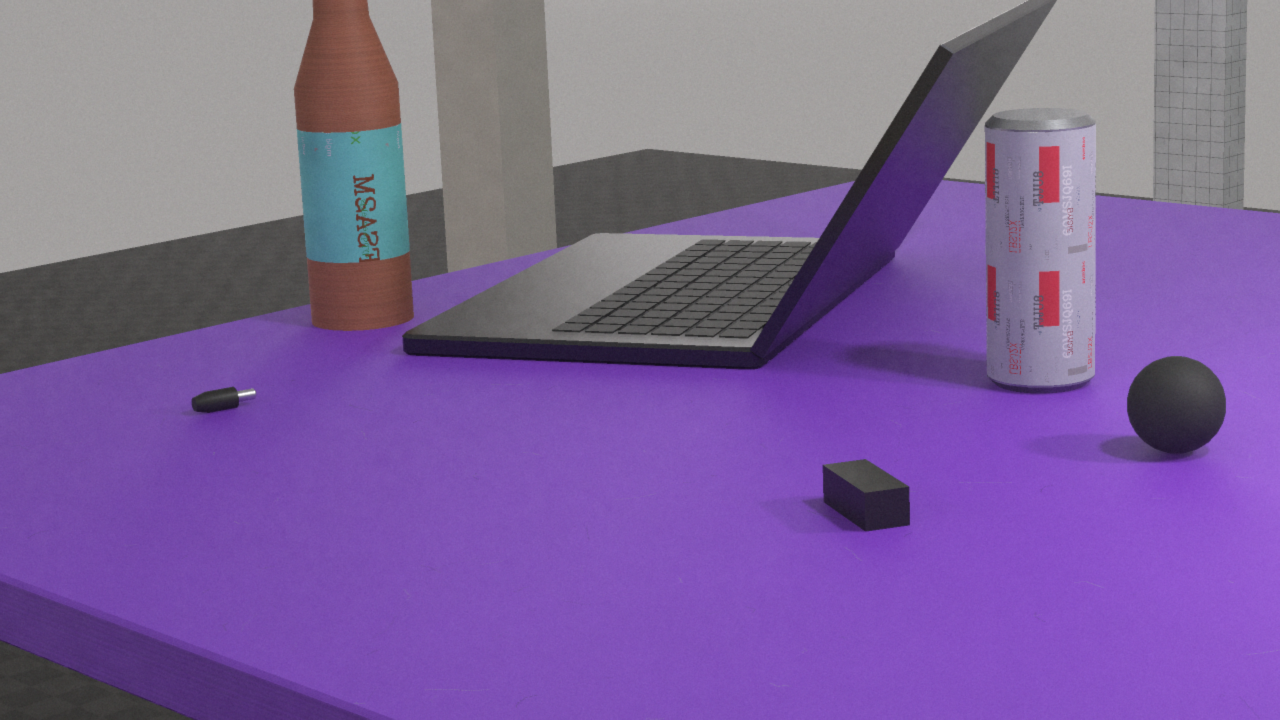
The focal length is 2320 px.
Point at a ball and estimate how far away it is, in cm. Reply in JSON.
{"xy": [1176, 404], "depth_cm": 99.9}
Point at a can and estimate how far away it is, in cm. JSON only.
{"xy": [1040, 249], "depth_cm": 111.3}
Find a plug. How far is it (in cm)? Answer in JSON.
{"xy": [221, 399], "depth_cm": 116.4}
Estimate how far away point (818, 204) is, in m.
1.69
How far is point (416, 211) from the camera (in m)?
6.46
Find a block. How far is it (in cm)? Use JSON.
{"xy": [866, 495], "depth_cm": 93.0}
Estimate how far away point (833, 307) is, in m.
1.33
